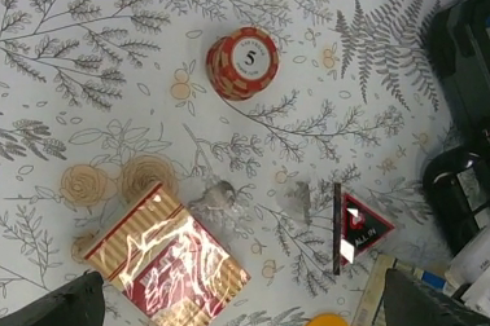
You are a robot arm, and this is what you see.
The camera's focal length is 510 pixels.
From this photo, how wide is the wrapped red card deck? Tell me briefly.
The wrapped red card deck: about 8.9 centimeters.
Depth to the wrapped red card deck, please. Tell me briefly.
Close to 31.9 centimeters.
